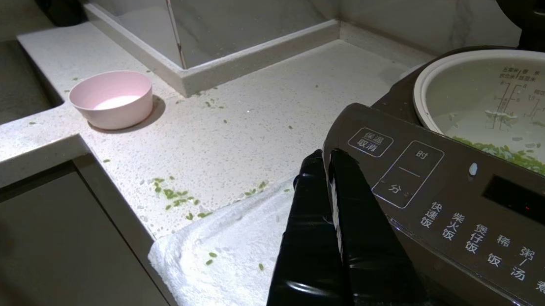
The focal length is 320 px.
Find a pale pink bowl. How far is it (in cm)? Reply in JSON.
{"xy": [111, 97], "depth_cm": 53.4}
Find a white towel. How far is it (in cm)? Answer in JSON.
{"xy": [218, 291], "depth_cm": 30.6}
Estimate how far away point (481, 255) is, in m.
0.13
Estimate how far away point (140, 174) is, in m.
0.43
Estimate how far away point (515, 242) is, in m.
0.13
